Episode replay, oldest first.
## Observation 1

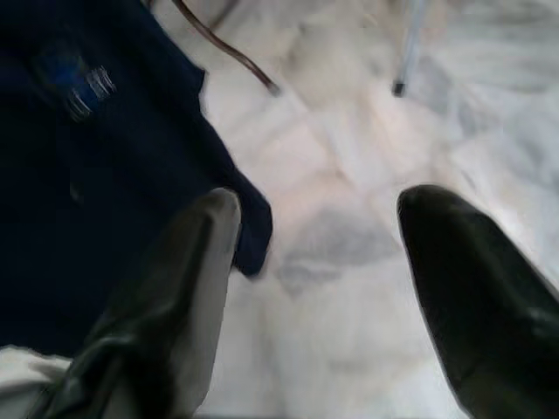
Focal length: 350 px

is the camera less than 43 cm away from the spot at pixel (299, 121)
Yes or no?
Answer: no
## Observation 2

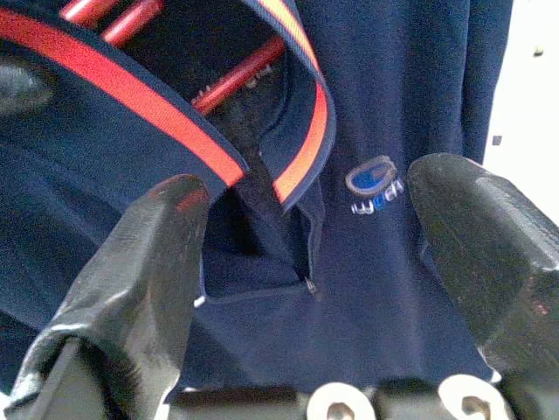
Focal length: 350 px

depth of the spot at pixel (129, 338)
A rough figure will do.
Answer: 8 cm
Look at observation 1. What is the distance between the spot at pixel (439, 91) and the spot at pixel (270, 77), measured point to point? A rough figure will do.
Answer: 42 cm
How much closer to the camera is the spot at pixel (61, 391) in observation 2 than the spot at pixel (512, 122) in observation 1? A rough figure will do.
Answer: 69 cm
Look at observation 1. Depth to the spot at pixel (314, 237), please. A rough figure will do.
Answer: 74 cm
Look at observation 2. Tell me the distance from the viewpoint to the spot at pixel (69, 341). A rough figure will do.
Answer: 8 cm
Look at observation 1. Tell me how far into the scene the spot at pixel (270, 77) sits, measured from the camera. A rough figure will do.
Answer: 94 cm
